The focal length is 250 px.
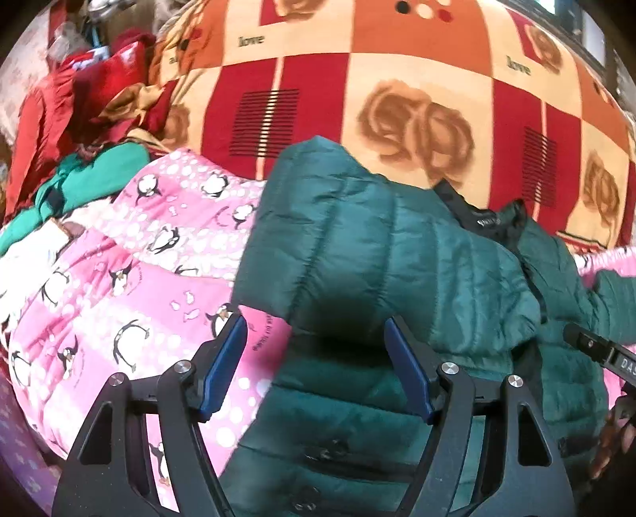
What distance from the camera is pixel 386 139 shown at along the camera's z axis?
345 millimetres

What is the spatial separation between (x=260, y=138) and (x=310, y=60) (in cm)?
17.8

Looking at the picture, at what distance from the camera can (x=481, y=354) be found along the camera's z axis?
16.4 cm

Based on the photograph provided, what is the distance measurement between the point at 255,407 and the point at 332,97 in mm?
434

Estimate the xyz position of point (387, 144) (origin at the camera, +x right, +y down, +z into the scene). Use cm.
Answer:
(11.5, -18.3, 34.7)

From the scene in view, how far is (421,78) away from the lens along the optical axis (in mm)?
295

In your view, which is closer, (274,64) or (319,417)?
(319,417)

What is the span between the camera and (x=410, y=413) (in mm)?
142

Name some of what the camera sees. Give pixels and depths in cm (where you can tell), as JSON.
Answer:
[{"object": "bright green garment", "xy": [99, 174]}, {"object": "pink penguin quilt", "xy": [120, 285], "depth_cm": 24.8}, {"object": "green puffer jacket", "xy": [398, 258]}, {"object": "large red-and-orange rose blanket", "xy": [398, 99], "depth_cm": 31.8}]

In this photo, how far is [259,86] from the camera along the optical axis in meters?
0.368

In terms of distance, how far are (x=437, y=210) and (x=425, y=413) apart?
1.017ft

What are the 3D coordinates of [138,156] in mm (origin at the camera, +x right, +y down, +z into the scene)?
(-318, -188, 328)

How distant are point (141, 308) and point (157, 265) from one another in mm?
66

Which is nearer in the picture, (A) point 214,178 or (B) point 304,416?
(B) point 304,416

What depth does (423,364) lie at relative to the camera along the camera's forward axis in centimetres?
7.6

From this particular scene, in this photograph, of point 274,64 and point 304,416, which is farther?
point 274,64

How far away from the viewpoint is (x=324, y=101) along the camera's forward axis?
0.351 meters

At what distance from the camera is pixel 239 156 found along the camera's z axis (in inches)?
15.73
